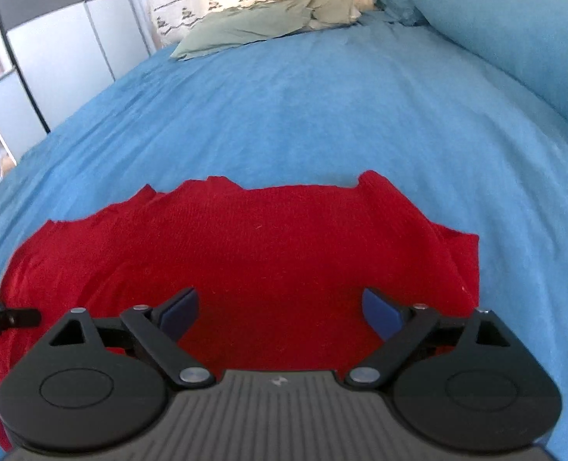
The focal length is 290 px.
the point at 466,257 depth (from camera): 13.9 centimeters
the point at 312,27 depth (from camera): 70.8 centimeters
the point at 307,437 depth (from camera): 4.2 centimeters
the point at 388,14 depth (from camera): 73.4 centimeters
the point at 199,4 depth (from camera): 99.7 centimeters
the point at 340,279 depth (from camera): 14.9 centimeters
